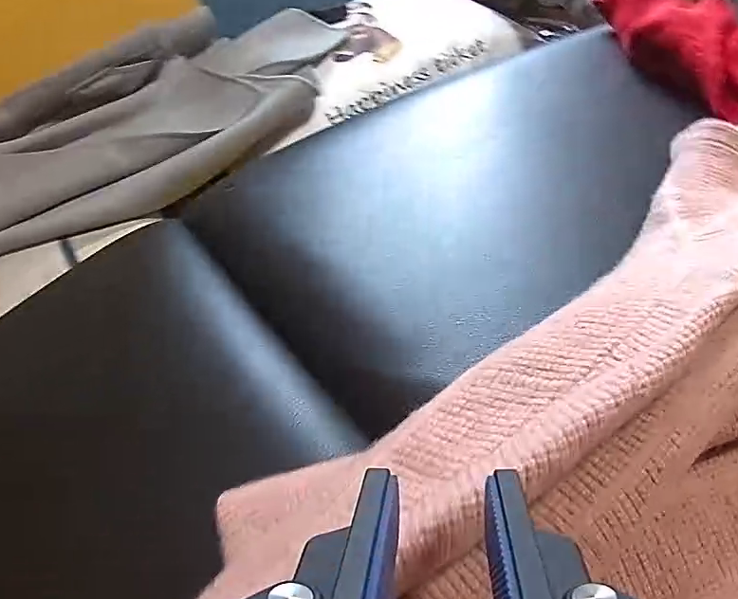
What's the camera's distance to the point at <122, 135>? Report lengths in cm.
Approximately 69.7 cm
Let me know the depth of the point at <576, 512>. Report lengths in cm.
Approximately 17.1 cm
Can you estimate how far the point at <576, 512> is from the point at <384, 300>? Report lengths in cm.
Approximately 18.3 cm
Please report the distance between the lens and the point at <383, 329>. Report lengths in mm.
Approximately 316 mm
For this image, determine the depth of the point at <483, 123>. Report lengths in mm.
Approximately 449 mm
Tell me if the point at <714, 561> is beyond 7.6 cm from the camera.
Yes
